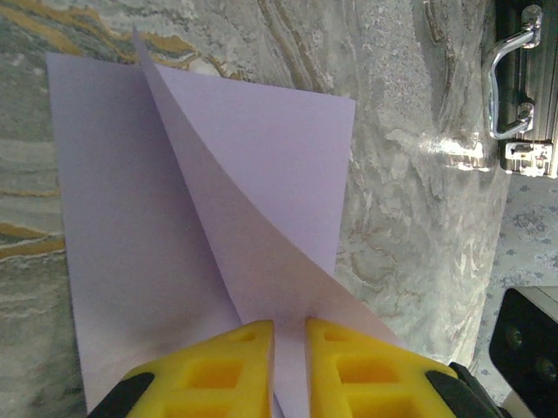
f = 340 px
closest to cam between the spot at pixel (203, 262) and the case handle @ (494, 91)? The spot at pixel (203, 262) is nearer.
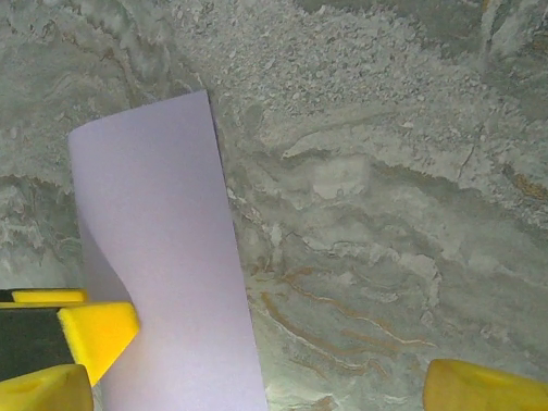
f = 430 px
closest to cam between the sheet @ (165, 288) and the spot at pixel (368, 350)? The spot at pixel (368, 350) is nearer.
